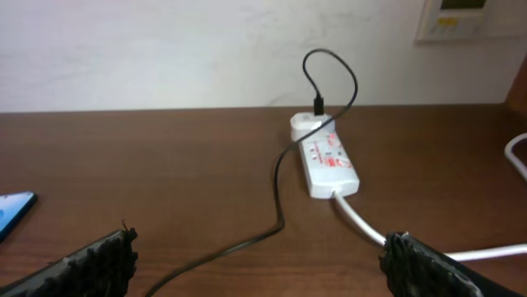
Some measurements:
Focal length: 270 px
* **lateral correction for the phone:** left: 12.7 inches
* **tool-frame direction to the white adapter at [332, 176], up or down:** down
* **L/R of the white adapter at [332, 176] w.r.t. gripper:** right
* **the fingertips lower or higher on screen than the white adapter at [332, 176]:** lower
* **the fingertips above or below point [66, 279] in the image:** above
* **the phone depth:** 13.7 inches
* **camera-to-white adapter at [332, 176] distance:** 14.0 inches
